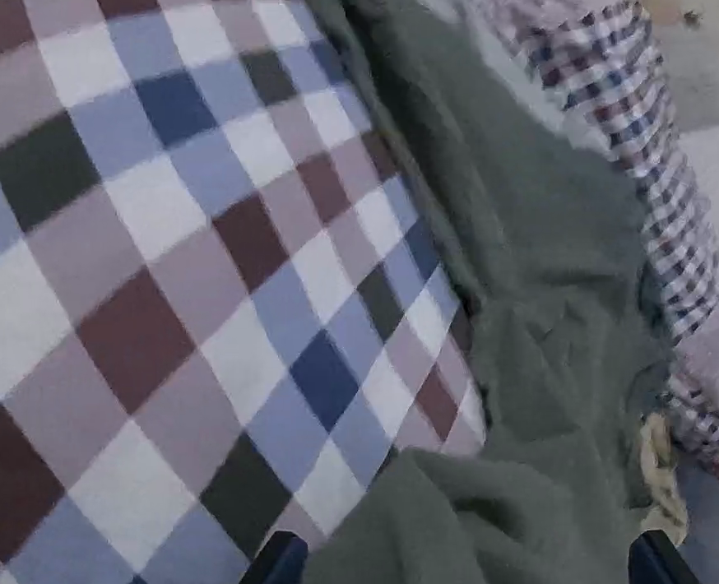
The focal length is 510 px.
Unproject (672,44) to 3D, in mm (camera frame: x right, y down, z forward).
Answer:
(730, -692, 1011)

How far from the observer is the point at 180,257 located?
0.474ft

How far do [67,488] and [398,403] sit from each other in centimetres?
13.8

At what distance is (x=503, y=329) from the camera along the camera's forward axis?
0.278 metres

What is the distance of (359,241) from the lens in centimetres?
21.8

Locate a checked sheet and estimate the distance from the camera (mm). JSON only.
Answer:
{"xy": [65, 294], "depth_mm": 115}

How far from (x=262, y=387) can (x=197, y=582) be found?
6.2 cm

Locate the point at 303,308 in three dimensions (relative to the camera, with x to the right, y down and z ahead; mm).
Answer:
(-20, 5, 180)

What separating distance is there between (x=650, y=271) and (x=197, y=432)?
50.6 cm

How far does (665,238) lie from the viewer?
0.816 meters

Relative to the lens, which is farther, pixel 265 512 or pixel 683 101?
pixel 683 101

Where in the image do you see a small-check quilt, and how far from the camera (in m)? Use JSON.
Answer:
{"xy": [649, 162], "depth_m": 0.774}

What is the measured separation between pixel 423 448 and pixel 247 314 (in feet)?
0.336

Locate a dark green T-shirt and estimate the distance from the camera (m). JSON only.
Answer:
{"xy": [526, 294], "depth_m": 0.316}

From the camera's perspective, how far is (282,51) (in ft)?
0.679

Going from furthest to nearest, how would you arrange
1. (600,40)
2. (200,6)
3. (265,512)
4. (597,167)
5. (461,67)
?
(600,40)
(597,167)
(461,67)
(200,6)
(265,512)

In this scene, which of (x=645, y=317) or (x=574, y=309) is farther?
(x=645, y=317)

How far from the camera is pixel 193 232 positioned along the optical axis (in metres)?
0.150

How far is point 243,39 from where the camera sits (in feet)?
0.618

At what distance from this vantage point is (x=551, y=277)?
13.04 inches
